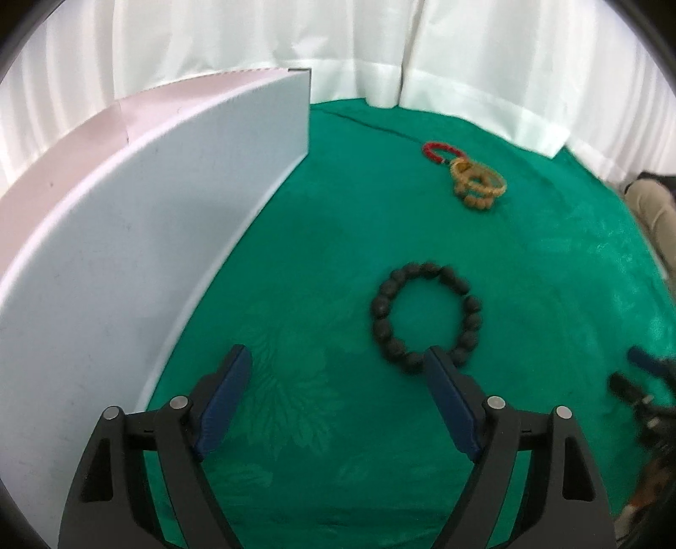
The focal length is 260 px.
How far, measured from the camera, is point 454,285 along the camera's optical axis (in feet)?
0.507

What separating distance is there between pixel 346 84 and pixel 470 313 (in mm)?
464

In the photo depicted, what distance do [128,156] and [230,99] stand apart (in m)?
0.072

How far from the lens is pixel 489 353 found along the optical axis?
13.3 cm

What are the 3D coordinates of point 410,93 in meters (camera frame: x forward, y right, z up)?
(0.384, 0.141, 0.355)

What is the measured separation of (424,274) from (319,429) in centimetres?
11.1

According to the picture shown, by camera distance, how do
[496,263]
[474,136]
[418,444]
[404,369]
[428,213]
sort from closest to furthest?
[418,444] < [404,369] < [496,263] < [428,213] < [474,136]

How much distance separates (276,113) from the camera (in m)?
0.162

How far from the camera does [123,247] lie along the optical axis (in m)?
0.077

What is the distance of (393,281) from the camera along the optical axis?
149mm

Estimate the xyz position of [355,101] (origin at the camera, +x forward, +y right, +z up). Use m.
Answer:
(0.401, 0.035, 0.335)

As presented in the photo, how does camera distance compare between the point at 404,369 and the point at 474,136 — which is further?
the point at 474,136

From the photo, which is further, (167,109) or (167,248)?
(167,109)

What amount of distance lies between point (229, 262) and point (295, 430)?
0.108 meters

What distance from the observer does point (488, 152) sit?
0.326m

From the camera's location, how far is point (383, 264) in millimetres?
167

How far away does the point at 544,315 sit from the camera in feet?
0.509
